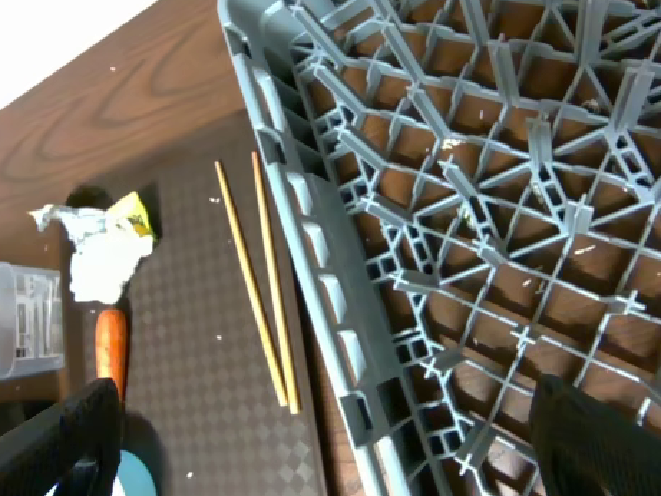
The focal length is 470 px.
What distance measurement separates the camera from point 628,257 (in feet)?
0.98

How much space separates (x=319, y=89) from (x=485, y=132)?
0.504 ft

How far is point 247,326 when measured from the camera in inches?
16.73

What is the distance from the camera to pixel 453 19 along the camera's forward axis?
1.186 ft

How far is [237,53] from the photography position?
346 mm

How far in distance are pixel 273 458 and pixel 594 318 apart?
0.903 ft

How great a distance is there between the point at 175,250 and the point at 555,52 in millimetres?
376

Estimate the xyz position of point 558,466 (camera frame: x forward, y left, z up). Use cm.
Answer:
(7.9, -3.9, -3.7)

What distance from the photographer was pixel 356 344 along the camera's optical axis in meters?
0.31

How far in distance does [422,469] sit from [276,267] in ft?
0.66

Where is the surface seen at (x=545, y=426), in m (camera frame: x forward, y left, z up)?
(0.082, -0.038, -0.031)

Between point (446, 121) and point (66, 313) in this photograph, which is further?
point (66, 313)

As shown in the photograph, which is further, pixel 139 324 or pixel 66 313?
pixel 66 313

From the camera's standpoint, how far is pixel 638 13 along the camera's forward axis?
0.989 ft

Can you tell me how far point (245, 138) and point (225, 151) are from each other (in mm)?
26

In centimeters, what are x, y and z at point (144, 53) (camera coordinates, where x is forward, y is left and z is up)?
(53.4, 21.6, 22.5)

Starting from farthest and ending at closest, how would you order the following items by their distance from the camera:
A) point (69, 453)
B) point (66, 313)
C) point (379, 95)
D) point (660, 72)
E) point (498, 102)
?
1. point (66, 313)
2. point (379, 95)
3. point (498, 102)
4. point (660, 72)
5. point (69, 453)

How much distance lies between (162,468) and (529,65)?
475 mm

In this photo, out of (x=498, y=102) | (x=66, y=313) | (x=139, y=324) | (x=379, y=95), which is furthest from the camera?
(x=66, y=313)

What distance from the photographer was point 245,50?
356mm

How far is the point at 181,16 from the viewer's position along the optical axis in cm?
51.5

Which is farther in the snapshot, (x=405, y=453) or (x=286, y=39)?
(x=286, y=39)

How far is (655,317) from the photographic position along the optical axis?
282mm
